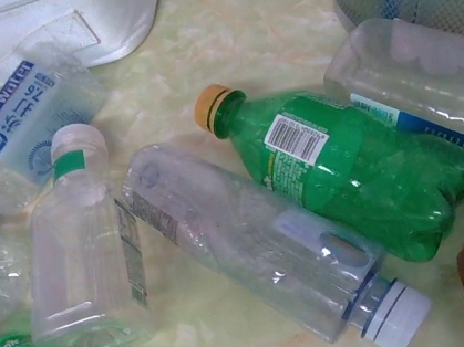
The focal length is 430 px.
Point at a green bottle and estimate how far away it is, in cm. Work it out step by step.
Pixel: (391, 183)
Edges: (303, 207), (356, 107)
Size in pixels = sqrt((356 - 303)^2 + (207 - 107)^2) = 113 px
Real size ≈ 5.7 cm
Depth = focal length * real size / size in pixels = 430 * 5.7 / 113 = 21.7 cm
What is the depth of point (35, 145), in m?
0.320
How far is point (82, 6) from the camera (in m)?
0.322
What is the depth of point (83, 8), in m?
0.324
